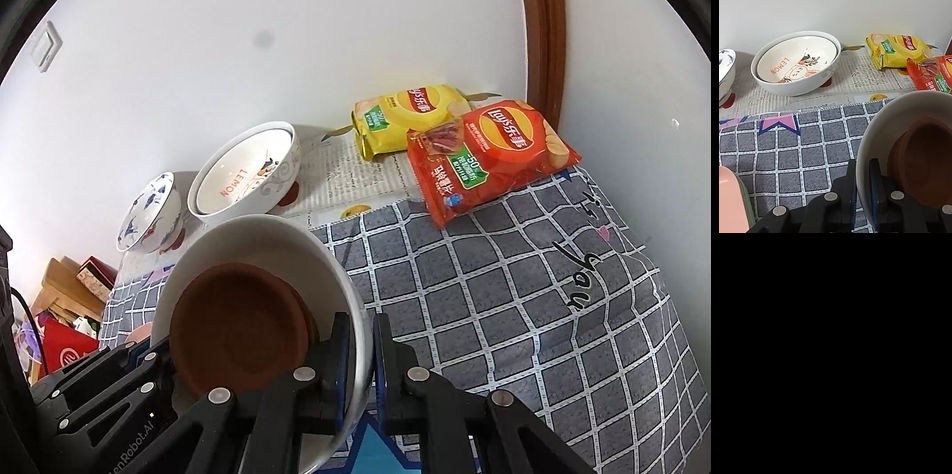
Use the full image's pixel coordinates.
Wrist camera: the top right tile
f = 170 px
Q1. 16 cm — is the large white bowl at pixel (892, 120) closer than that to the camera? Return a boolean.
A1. true

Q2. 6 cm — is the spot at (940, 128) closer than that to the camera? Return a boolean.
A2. false

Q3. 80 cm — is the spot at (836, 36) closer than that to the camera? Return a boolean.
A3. true

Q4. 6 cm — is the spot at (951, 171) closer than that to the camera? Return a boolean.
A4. false

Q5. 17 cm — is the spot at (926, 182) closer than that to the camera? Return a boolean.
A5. true

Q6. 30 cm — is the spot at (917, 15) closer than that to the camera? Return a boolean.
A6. false

